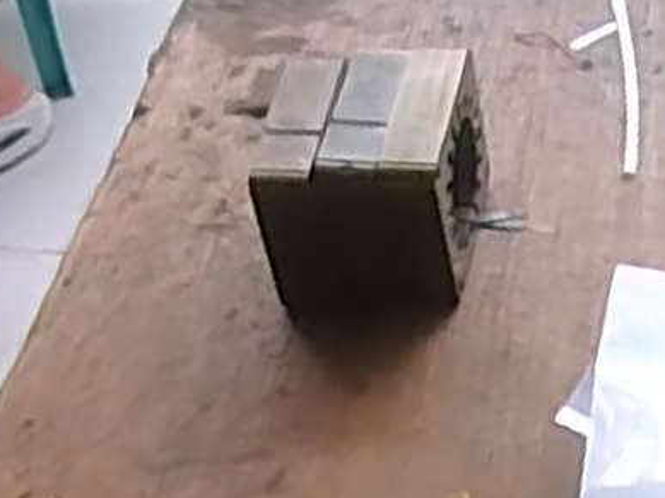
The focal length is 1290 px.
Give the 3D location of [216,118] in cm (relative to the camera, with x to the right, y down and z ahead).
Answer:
(-5.4, -6.1, 60.6)

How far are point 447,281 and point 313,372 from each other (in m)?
0.063

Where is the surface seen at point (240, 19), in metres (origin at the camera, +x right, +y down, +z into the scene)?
(-0.046, -0.116, 0.658)

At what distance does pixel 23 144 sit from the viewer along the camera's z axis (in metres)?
1.652

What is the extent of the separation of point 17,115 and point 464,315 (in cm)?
120.1

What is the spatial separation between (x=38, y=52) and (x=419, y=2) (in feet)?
3.678

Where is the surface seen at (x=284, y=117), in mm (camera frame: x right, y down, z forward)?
(-18, -49, 485)

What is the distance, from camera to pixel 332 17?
65.2cm

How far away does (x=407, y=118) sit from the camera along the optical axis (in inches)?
18.79

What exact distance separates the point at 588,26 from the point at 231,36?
6.97 inches

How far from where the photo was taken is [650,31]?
60.7 cm

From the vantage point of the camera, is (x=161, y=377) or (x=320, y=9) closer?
(x=161, y=377)

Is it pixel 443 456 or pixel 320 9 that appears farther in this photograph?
pixel 320 9

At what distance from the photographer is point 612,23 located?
0.614 metres

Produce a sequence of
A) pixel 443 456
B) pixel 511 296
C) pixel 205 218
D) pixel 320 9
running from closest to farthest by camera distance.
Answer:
pixel 443 456, pixel 511 296, pixel 205 218, pixel 320 9

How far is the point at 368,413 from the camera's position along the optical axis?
485 millimetres

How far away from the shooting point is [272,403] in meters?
0.495

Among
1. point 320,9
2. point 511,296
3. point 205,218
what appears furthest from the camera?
point 320,9

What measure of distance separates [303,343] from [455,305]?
0.204 ft

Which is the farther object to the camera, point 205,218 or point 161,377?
point 205,218

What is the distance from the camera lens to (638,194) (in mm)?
539

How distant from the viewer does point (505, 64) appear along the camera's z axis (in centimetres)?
60.8
